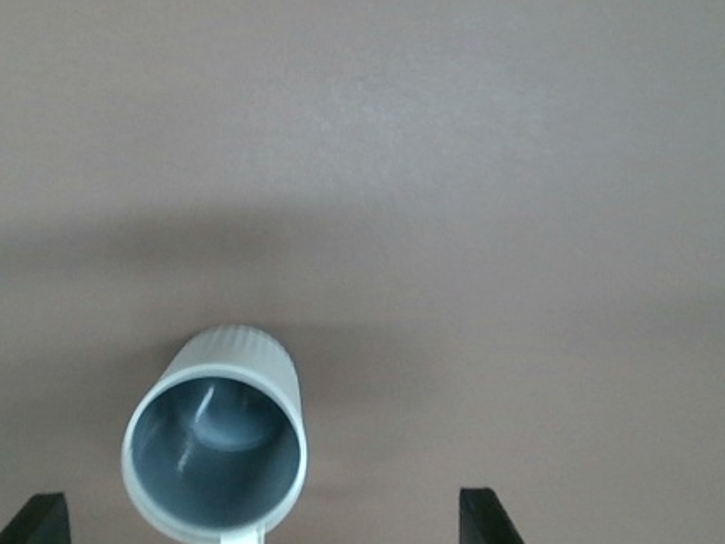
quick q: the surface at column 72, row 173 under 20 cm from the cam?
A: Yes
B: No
B
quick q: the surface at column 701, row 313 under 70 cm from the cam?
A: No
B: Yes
B
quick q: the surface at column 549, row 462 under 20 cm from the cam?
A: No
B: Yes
A
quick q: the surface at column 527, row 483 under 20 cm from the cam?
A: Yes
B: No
B
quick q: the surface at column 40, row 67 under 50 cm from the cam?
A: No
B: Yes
B
